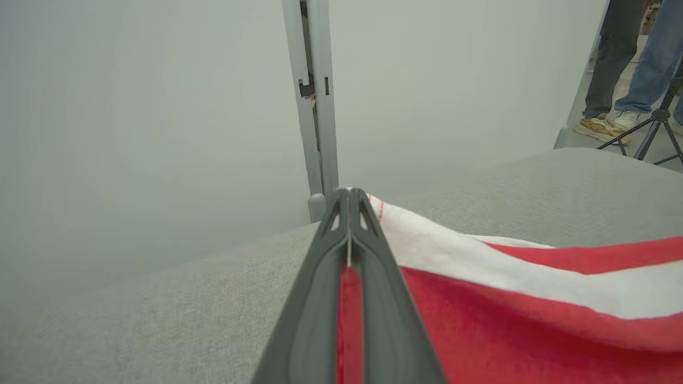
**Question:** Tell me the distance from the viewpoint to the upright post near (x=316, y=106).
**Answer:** 548 mm

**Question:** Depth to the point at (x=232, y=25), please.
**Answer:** 426 mm

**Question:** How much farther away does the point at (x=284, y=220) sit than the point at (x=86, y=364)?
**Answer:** 440 mm

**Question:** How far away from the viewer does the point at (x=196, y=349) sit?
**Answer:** 198 mm

